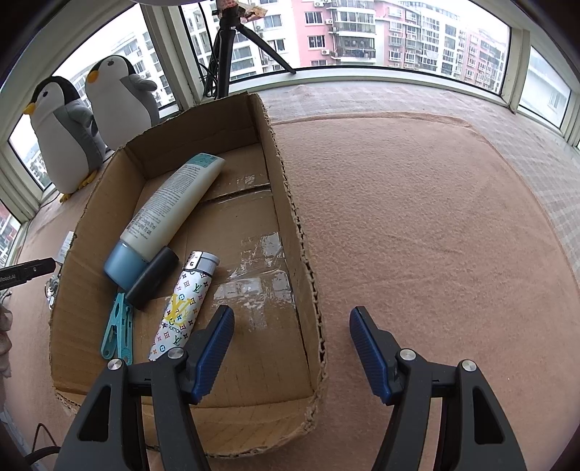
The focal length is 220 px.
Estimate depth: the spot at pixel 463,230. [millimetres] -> Depth: 141 mm.
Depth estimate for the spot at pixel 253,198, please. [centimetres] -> Maybe 17.8 cm.
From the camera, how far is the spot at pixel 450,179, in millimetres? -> About 171 mm.
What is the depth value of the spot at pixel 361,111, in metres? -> Close to 0.259 m.
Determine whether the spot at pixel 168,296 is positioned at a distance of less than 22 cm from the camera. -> yes
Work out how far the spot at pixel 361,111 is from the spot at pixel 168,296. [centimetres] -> That's roughly 31.9 cm.
